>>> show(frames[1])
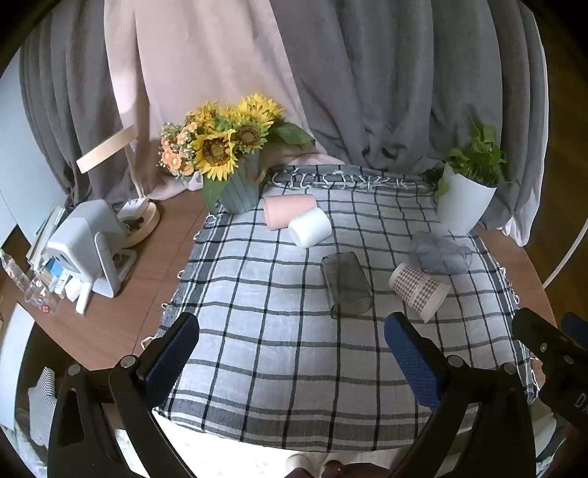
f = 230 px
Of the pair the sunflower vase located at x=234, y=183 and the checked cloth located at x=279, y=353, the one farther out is the sunflower vase.
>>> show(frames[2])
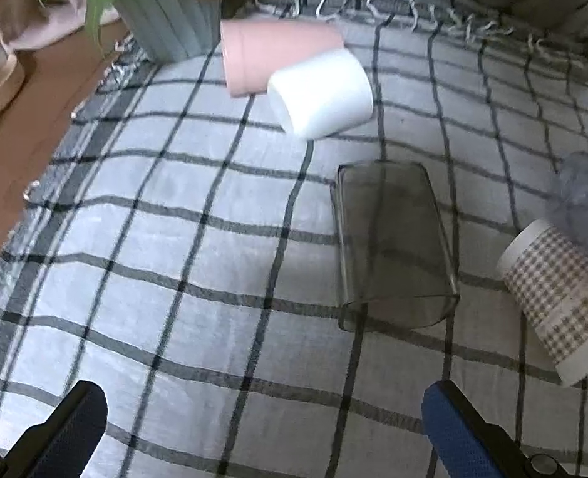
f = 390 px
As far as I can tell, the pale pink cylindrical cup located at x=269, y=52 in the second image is 11.5 inches from the camera.
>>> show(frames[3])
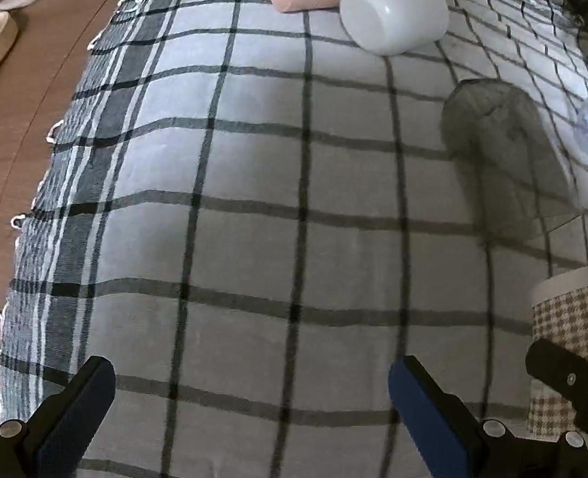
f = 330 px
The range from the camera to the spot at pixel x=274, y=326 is 6.5 inches.
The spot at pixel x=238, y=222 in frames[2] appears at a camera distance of 10.7 inches.
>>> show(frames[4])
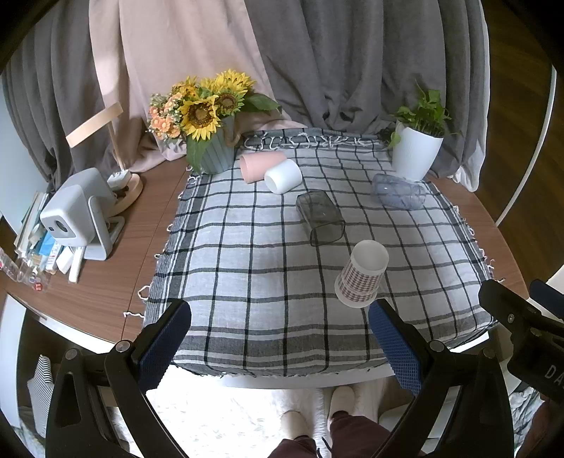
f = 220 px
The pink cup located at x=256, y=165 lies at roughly 18.6 inches from the camera.
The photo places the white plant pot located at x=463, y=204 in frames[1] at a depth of 15.1 inches.
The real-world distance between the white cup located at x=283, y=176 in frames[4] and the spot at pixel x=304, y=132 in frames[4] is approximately 10.4 inches.
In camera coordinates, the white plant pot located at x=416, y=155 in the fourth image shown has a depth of 17.7 inches.
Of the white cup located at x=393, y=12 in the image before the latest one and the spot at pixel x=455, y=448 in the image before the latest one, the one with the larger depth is the white cup located at x=393, y=12 in the image before the latest one.
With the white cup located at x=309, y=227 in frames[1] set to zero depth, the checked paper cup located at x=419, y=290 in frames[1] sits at -4.6 inches.
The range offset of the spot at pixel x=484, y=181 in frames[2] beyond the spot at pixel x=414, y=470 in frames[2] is 4.1 inches.
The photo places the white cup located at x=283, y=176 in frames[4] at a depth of 17.7 inches.
